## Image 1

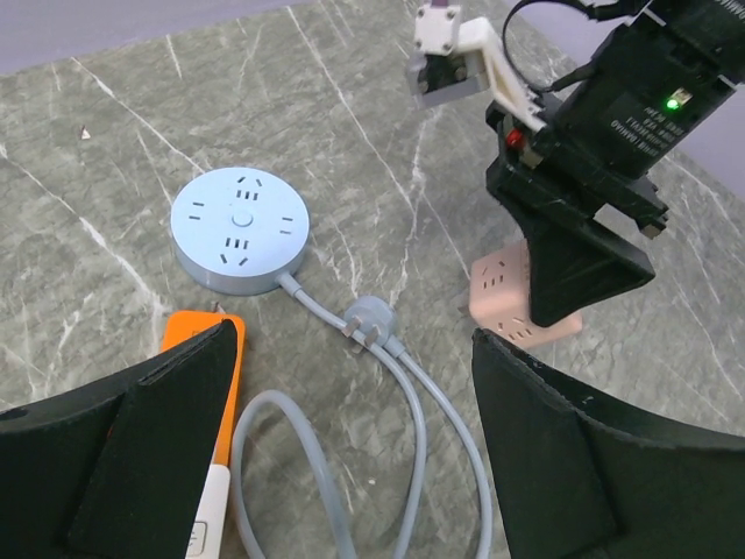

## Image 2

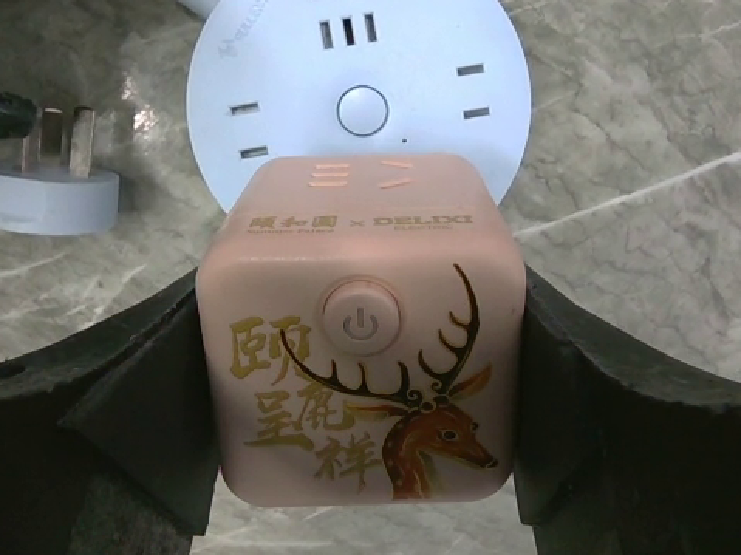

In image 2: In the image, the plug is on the left.
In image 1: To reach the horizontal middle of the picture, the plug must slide left.
